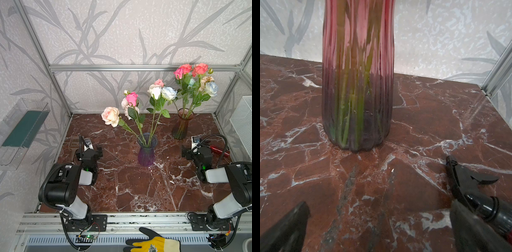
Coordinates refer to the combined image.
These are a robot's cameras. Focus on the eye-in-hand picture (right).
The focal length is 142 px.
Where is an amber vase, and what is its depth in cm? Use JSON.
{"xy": [357, 76], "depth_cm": 14.4}
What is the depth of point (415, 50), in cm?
39.1
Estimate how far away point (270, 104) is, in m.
0.261
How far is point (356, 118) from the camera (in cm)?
17.1
